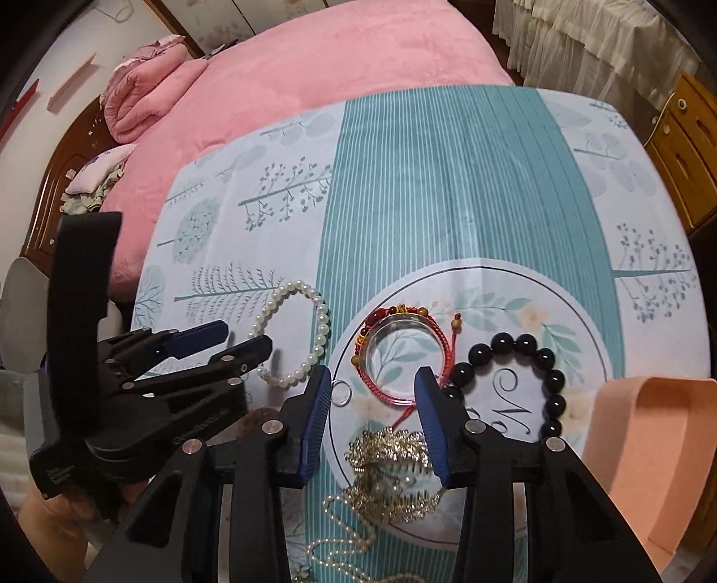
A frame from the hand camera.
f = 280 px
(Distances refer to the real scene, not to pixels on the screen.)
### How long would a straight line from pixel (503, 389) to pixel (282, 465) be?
That's roughly 14.2 centimeters.

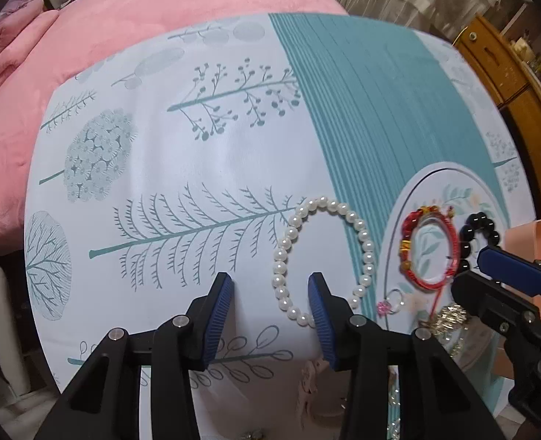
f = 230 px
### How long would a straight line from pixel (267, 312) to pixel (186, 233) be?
That's roughly 7.0 centimeters.

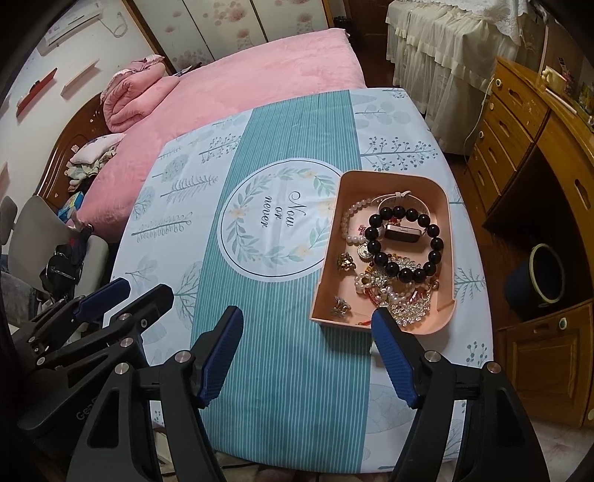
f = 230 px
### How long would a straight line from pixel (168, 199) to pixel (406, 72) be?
That's roughly 167.0 centimeters.

